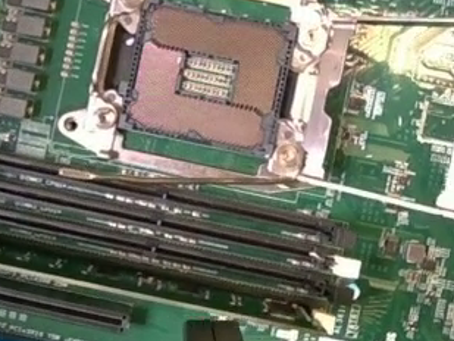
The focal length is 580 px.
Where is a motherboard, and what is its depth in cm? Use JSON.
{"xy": [284, 115], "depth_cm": 22.1}
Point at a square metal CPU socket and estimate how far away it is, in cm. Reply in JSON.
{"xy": [209, 71], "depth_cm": 22.2}
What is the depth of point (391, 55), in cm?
22.3
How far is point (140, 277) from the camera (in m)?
0.209
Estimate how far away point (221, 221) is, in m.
0.221
